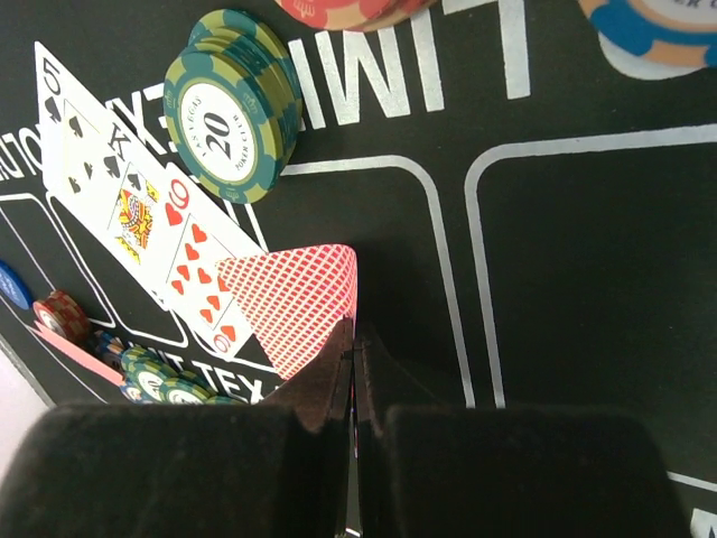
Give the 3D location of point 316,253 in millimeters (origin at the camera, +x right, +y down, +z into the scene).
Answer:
(-14, -6, 141)

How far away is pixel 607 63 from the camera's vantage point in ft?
0.25

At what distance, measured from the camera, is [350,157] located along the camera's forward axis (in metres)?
0.12

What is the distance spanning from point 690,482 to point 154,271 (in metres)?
0.22

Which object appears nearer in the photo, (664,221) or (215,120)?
(664,221)

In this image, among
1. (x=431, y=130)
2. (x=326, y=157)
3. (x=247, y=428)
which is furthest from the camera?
(x=326, y=157)

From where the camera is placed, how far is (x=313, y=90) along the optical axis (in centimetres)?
11.2

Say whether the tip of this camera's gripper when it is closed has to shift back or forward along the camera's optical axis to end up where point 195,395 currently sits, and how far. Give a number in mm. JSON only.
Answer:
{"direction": "forward", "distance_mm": 98}

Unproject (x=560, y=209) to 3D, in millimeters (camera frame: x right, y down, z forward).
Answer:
(44, -14, 95)

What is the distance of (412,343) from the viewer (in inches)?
5.60

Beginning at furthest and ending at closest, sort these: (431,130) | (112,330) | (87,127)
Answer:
(112,330) > (87,127) > (431,130)

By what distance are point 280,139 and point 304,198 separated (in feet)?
0.09

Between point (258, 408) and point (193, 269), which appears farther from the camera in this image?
point (193, 269)

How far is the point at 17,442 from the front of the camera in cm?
62.5

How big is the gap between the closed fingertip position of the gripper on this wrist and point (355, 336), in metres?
0.02

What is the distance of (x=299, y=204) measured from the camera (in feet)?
0.45

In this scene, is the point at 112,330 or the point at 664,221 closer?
the point at 664,221

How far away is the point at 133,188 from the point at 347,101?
0.384ft

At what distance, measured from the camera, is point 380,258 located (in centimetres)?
13.0

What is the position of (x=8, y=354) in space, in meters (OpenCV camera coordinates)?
(-0.441, 0.102, 0.546)

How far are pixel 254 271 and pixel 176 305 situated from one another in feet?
0.26

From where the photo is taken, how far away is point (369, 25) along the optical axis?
0.273 ft

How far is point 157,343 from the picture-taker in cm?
26.0

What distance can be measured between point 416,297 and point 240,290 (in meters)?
0.08

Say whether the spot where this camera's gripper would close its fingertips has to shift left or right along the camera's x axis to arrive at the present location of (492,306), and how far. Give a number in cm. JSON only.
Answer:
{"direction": "right", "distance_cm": 3.7}

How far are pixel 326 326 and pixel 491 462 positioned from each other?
126 mm

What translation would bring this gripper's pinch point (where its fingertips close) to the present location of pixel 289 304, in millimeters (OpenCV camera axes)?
(-24, -9, 12)
